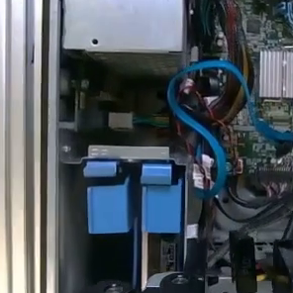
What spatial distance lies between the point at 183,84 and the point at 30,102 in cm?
16.7

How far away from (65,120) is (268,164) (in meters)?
0.19

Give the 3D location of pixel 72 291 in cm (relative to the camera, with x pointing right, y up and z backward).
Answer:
(-4.5, -9.1, -25.8)

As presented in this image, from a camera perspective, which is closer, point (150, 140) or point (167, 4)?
point (167, 4)

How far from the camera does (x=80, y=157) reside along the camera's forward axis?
234 mm

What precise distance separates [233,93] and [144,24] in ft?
0.35

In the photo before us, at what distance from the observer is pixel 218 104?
298 millimetres

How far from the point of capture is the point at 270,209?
353mm

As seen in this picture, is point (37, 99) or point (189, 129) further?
point (37, 99)

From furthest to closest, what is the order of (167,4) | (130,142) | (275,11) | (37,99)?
1. (37,99)
2. (275,11)
3. (130,142)
4. (167,4)

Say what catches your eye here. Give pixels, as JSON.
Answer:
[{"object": "black wire connector", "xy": [241, 262]}, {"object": "blue wire", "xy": [207, 135]}]

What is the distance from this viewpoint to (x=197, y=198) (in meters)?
0.29

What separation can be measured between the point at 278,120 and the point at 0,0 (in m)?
0.28

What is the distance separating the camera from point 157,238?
0.736ft

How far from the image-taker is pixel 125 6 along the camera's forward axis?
20.6 centimetres

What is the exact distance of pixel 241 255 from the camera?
0.546 ft

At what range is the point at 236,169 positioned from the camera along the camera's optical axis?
0.34 m

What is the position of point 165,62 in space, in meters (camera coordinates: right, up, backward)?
(0.012, 0.051, -0.239)
